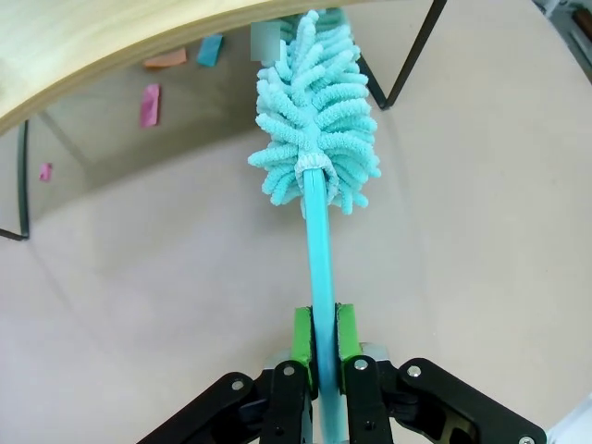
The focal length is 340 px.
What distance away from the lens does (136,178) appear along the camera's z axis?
0.284 meters

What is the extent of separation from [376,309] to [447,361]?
0.278ft

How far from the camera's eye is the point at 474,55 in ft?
1.112

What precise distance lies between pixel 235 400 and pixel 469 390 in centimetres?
7.0

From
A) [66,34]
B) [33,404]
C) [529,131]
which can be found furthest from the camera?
[529,131]

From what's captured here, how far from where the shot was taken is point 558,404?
0.838 ft

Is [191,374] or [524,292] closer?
[191,374]

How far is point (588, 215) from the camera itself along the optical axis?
0.304m

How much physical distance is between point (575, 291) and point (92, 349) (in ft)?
1.645

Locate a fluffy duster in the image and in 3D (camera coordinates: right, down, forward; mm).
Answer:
(319, 120), at (9, -47, 141)

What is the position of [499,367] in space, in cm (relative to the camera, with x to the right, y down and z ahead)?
(19.2, 13.4, 26.3)

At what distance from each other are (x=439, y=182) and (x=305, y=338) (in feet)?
0.766

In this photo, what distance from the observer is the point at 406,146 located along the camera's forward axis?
304 millimetres

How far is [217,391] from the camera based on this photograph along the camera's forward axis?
0.093 meters

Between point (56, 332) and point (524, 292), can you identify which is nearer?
point (56, 332)

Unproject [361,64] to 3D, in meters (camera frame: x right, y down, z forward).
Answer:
(0.065, -0.172, 0.321)

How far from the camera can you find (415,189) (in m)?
0.295

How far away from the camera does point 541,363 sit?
26.5 cm
